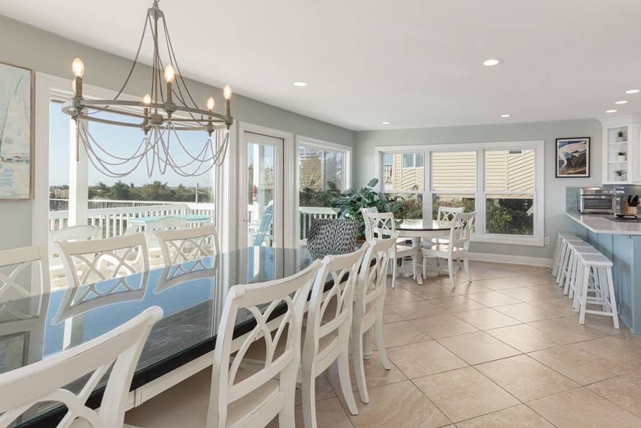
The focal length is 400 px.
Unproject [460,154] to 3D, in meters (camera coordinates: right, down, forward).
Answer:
(2.49, -1.05, 6.78)

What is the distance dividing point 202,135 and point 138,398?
156 inches

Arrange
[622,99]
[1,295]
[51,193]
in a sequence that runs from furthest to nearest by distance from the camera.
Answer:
[622,99] → [51,193] → [1,295]

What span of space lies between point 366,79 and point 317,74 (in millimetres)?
483

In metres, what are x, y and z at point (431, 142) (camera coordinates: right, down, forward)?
(1.98, -1.27, 6.88)

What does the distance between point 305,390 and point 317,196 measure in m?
4.94

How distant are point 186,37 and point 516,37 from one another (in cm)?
238

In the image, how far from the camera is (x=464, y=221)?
17.7ft

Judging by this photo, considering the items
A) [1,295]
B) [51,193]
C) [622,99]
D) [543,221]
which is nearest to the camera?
[1,295]

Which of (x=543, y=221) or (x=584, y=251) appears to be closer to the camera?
(x=584, y=251)

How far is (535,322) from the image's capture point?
11.5 feet

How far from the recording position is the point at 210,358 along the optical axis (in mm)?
1494

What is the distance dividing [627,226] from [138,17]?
437 cm

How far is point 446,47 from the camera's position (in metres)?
2.95

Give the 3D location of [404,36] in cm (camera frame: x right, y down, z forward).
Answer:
(61, -127, 278)

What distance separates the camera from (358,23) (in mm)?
2589

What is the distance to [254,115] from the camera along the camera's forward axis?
5042 millimetres

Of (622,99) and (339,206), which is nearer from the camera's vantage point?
(622,99)

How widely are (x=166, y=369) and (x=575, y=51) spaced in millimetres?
3416

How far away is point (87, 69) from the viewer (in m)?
3.35

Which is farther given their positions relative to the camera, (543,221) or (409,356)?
(543,221)

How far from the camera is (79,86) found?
1.74m

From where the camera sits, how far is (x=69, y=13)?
2.73 meters
